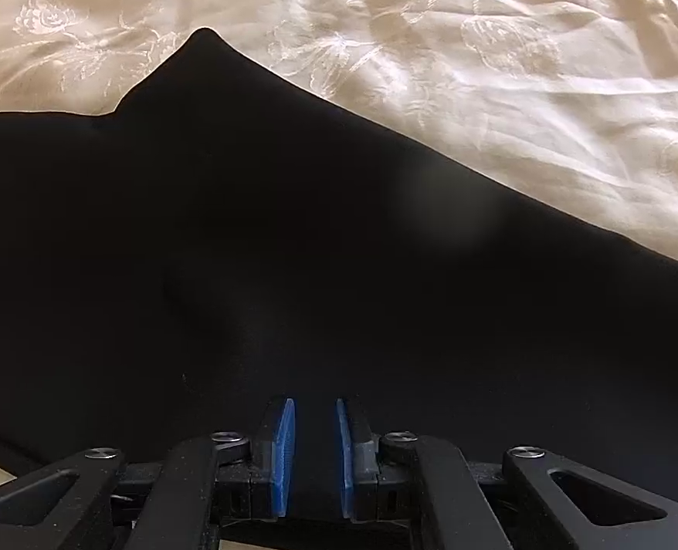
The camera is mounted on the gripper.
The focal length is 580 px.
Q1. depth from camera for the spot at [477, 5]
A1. Approx. 304 mm.

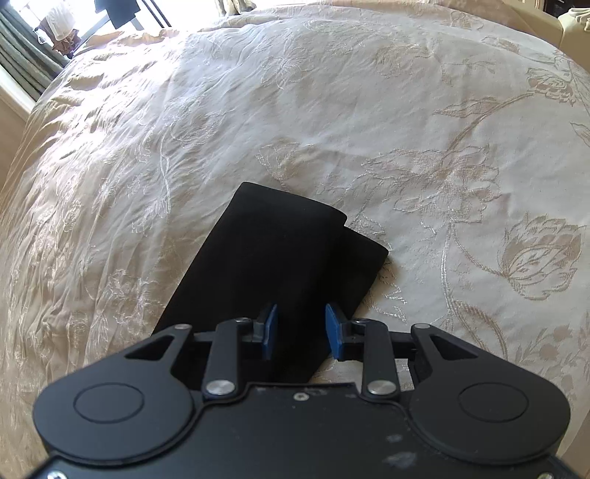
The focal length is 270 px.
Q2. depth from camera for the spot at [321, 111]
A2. Approx. 231 mm.

